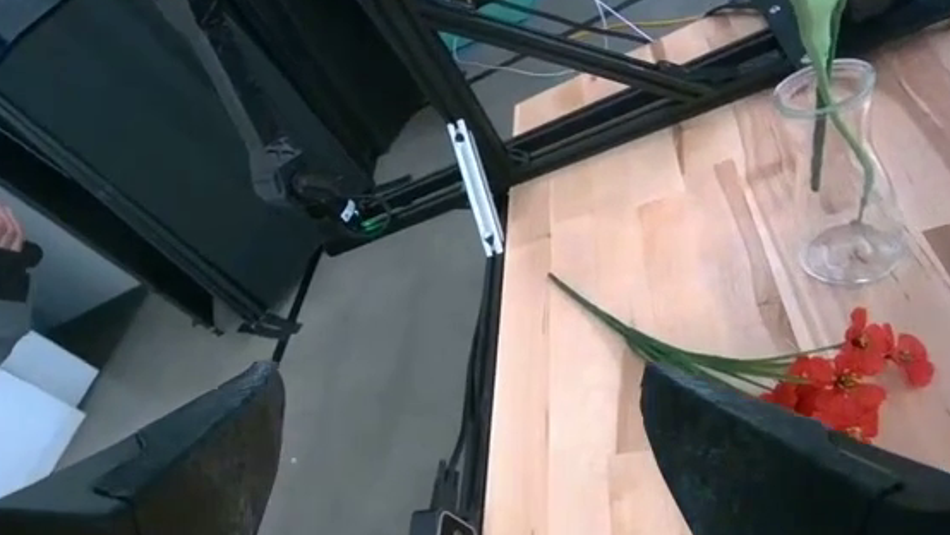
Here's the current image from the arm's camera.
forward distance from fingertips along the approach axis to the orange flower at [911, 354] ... 19.2 centimetres.
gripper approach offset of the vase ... 28.5 centimetres.
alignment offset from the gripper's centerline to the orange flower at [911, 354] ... Right by 27.6 centimetres, down by 9.4 centimetres.
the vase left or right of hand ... Right.
